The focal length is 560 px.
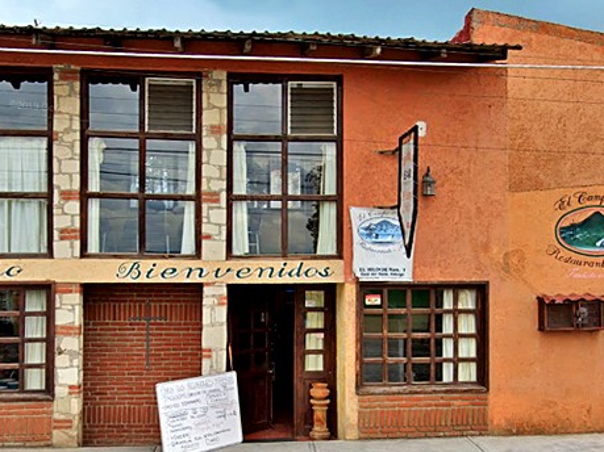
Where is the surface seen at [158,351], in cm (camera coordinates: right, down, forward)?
(-197, 172, 759)

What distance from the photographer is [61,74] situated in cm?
722

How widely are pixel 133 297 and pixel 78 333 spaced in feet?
2.75

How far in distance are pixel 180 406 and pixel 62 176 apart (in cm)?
333

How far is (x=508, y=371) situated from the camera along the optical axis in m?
7.88

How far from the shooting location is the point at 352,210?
25.0 ft

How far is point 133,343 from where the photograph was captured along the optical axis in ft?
24.8

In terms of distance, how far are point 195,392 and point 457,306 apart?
377 centimetres

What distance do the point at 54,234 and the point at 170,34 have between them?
296 centimetres

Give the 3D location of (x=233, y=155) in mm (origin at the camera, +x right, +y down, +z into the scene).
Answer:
(-940, -963, 7629)

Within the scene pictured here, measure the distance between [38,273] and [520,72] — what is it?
709cm

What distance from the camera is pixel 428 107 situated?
309 inches

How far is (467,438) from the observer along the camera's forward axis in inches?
306

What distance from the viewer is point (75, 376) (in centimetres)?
714

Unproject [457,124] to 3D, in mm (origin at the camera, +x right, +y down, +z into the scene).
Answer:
(2147, -1415, 7885)

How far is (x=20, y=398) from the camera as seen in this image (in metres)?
7.14

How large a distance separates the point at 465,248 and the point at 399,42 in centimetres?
292

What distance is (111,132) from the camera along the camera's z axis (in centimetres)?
740
